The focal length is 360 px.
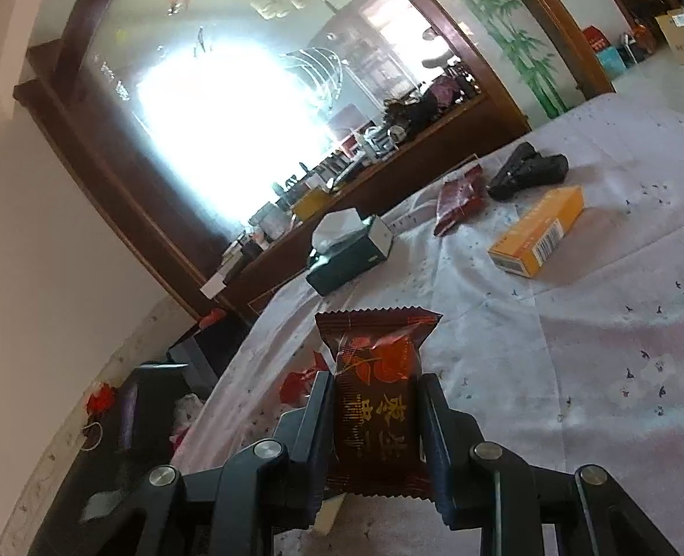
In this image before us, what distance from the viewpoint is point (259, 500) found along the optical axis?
2.36 inches

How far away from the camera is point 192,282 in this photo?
4.950ft

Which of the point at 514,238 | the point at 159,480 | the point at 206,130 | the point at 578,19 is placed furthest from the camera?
the point at 578,19

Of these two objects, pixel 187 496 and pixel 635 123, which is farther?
pixel 635 123

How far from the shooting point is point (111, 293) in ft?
4.66

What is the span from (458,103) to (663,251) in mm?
708

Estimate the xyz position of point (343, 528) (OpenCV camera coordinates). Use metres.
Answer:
(-0.002, 0.174, 0.202)

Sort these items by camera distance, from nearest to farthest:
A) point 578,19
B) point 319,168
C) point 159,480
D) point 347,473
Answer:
point 159,480 → point 347,473 → point 319,168 → point 578,19

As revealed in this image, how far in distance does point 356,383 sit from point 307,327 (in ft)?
1.56

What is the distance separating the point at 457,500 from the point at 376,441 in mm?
38

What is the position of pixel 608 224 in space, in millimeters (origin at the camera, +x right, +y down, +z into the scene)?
(223, -48, 235)

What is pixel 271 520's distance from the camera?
0.06 m

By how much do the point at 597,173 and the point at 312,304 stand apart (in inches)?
19.48

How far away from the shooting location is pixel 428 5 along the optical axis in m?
0.62

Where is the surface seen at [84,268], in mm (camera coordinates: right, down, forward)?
(-1210, -55, 1339)

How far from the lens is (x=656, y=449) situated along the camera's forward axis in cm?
9.9

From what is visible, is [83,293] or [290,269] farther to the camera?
[83,293]

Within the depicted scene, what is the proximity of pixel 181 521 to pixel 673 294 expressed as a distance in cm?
25.5

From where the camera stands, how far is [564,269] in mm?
244

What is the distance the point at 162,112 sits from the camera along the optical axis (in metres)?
1.44

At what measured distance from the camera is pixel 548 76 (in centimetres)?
70.5

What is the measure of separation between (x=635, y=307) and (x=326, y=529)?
261mm

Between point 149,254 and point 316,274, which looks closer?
point 316,274
